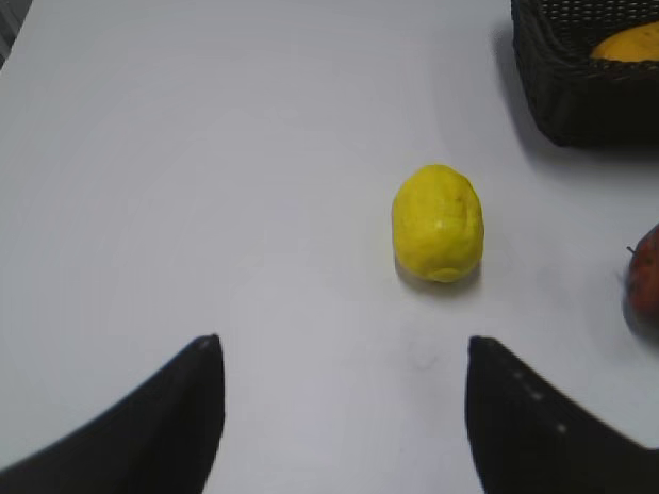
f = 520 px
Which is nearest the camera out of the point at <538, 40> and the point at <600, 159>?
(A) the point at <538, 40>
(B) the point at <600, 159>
A

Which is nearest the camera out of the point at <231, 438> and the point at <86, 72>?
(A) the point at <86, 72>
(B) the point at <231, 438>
B

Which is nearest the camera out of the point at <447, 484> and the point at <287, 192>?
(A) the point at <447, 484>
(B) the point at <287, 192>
A

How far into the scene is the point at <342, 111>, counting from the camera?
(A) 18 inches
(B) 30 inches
A

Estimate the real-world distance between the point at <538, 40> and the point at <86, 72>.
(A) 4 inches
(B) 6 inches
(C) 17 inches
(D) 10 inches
C

